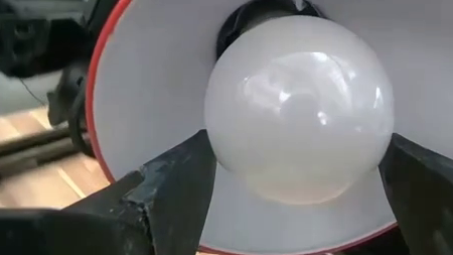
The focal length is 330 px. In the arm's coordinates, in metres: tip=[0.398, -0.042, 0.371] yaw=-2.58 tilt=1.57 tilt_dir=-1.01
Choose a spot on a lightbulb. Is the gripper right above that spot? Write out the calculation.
Lightbulb: pixel (296, 110)
Going straight down, the gripper lands at: (298, 145)
Gap right in the picture ≈ -0.008 m
Gap up in the picture ≈ -0.018 m, ignoring height (the point only appears above the landing spot because of the viewpoint)
Picture right, in the arm's axes = (cos(yaw), sin(yaw)) = (cos(-2.58), sin(-2.58)) = (-0.846, -0.533)
Picture up, in the arm's axes = (-sin(yaw), cos(yaw)) = (0.533, -0.846)
Move = gap right · picture right + gap up · picture up = -0.008 · (-0.846, -0.533) + (-0.018) · (0.533, -0.846) = (-0.003, 0.019) m
Target = tip + move = (0.398, -0.042) + (-0.003, 0.019) = (0.395, -0.023) m
Distance to move = √((-0.003)² + 0.019²) = 0.019 m
Lined up (within 0.02 m)? 0.019 < 0.02, so yes
